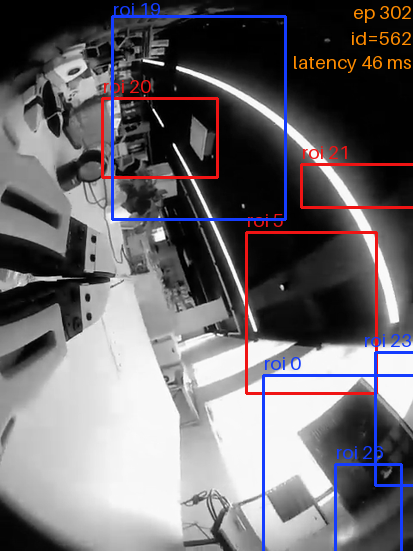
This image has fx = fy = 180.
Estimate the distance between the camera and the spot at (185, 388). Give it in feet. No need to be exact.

About 5 ft

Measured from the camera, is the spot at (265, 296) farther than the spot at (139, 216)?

Yes

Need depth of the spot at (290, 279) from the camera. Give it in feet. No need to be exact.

About 8 ft

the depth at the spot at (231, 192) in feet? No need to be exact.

About 10 ft

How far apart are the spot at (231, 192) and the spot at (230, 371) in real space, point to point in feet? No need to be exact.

About 11 ft

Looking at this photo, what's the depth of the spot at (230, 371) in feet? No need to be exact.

About 9 ft

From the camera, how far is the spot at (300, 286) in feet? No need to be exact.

About 8 ft

